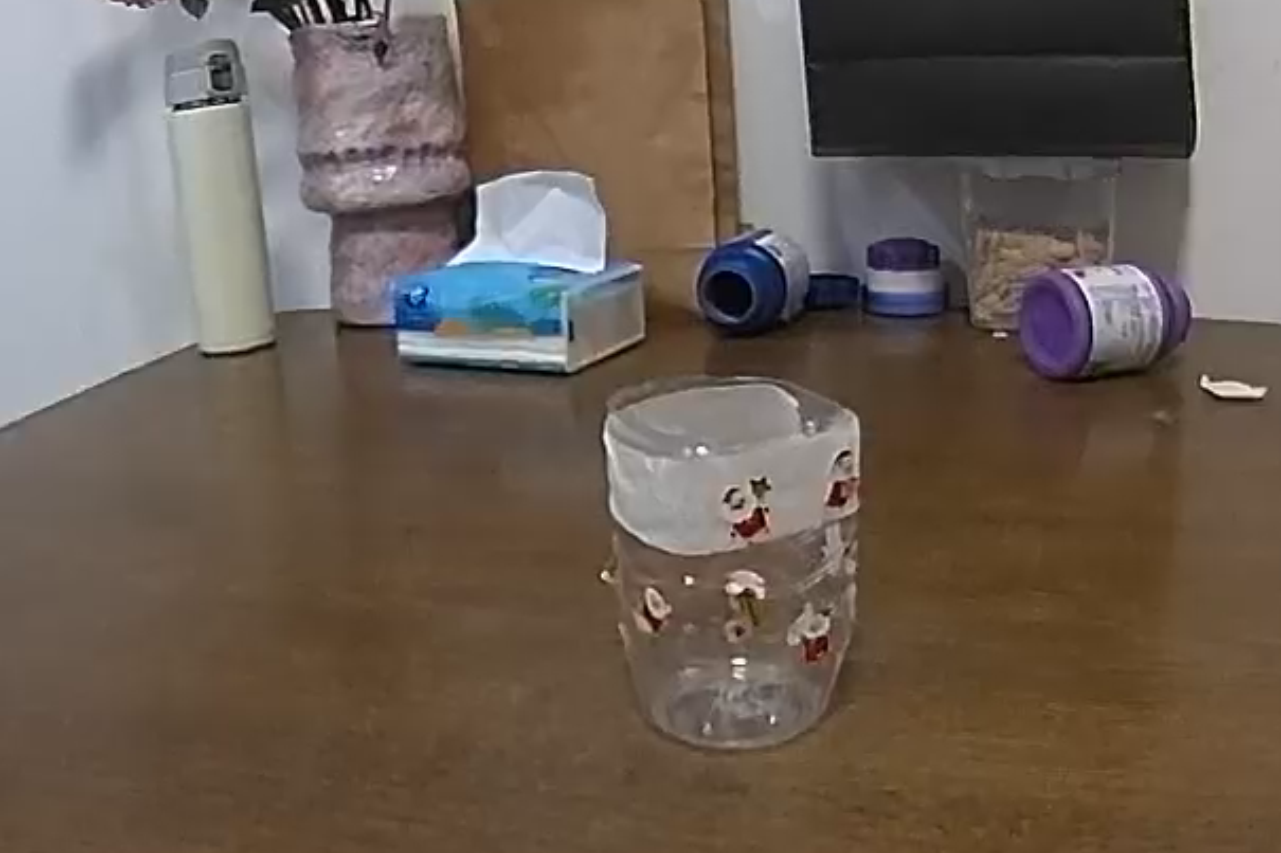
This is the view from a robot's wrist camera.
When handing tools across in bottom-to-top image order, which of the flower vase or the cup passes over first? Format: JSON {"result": "the cup"}
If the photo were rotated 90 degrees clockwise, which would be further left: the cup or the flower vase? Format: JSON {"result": "the cup"}
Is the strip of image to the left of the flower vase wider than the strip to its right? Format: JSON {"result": "no"}
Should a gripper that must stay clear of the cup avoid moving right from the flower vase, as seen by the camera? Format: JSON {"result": "yes"}
